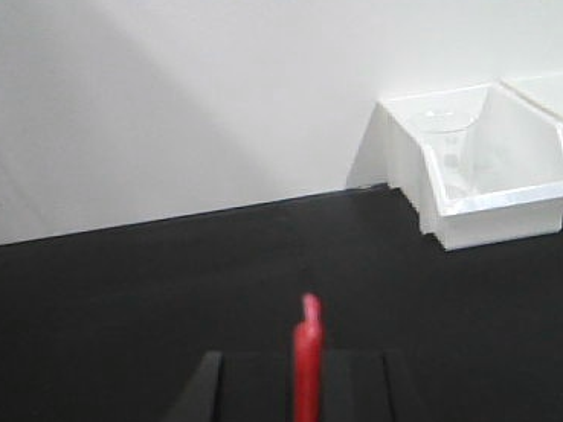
How far would I have to move to get from the spot at (2, 261) to the point near (305, 384) in a straight line? approximately 0.864 m
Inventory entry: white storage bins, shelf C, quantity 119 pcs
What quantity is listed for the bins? 119 pcs
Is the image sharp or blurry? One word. Blurry
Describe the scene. A black surface meets a plain, pale wall. White open-fronted bins stand on the right, and the nearer one has a clear, cup-like item inside. A slim red object points up from the bottom of the view, between dark shapes that look like gripper fingers.
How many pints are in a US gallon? There are 8 US pints in a US gallon.
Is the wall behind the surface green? No, the wall is a pale white or grey.
